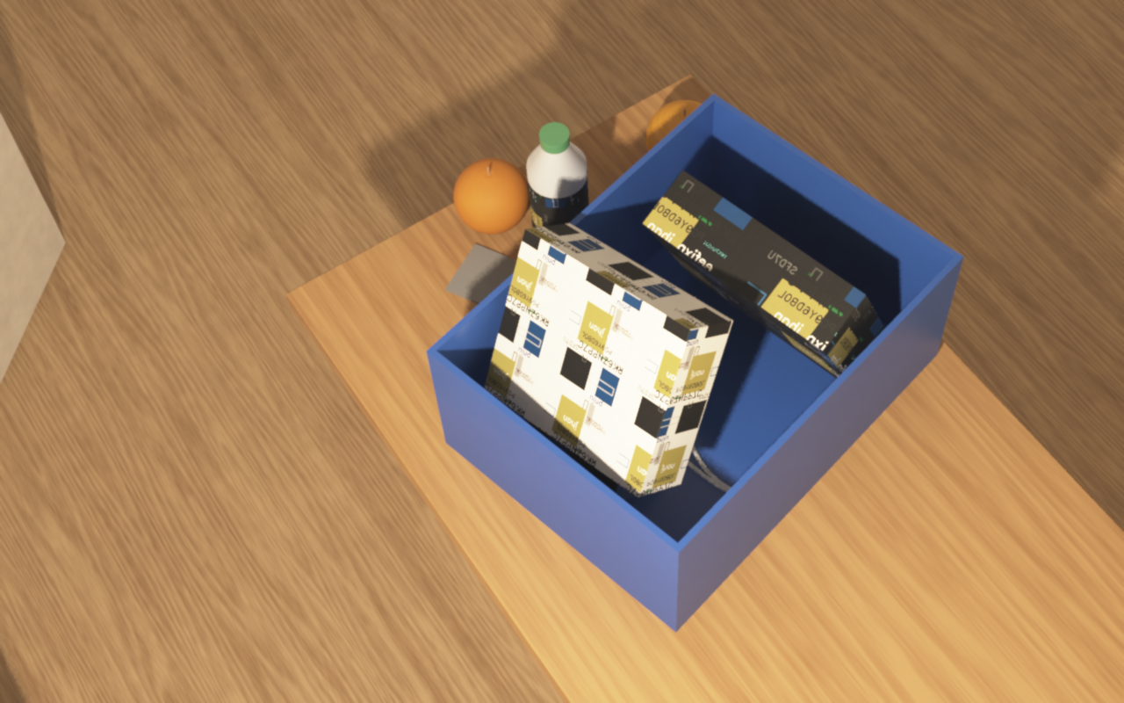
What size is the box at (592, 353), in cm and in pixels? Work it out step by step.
Real span: about 21.3 cm
Edge pixels: (506, 302), (701, 418)
Span in pixels = sqrt((701 - 506)^2 + (418 - 302)^2) = 227 px
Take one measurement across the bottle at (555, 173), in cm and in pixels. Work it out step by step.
Real span: about 5.9 cm
Edge pixels: (528, 176), (586, 171)
Span in pixels = sqrt((586 - 528)^2 + (176 - 171)^2) = 58 px
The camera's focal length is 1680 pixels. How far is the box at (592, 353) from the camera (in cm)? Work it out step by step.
Distance = focal length * real span / span in pixels = 1680 * 21.3 / 227 = 157.6 cm
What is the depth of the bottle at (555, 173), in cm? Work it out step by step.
Distance = focal length * real span / span in pixels = 1680 * 5.9 / 58 = 170.9 cm
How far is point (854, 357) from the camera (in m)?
1.587
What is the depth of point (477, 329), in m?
1.553
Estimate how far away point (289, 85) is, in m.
2.817
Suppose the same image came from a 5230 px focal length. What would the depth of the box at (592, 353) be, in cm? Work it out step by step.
Distance = focal length * real span / span in pixels = 5230 * 21.3 / 227 = 490.7 cm
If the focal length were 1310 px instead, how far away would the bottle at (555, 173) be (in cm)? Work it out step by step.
Distance = focal length * real span / span in pixels = 1310 * 5.9 / 58 = 133.3 cm
